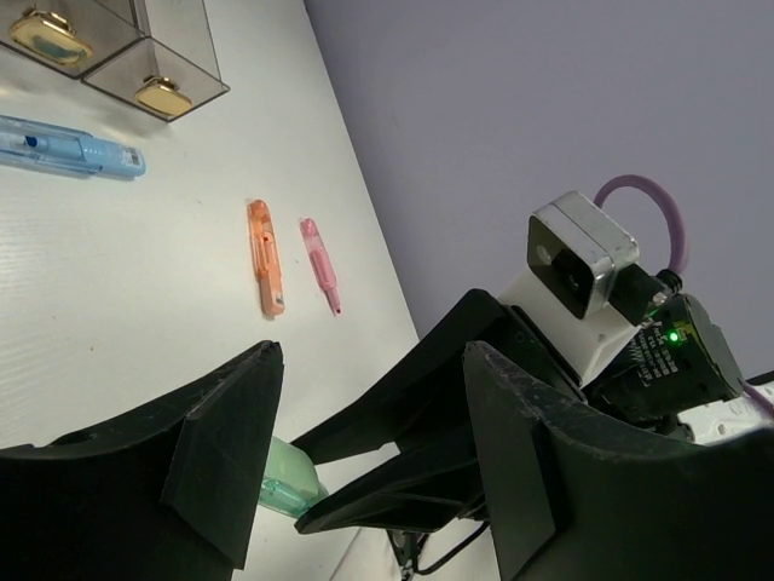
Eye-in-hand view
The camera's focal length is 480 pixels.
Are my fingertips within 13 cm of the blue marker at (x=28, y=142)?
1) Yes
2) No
2)
